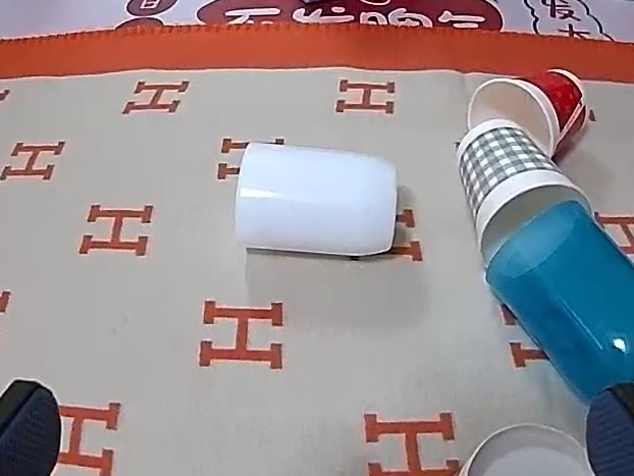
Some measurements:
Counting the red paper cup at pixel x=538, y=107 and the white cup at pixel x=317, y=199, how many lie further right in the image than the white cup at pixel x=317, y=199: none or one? one
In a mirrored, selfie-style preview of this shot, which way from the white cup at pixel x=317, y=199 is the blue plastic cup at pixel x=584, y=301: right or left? left
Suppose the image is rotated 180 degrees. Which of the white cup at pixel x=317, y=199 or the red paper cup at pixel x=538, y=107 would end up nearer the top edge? the white cup
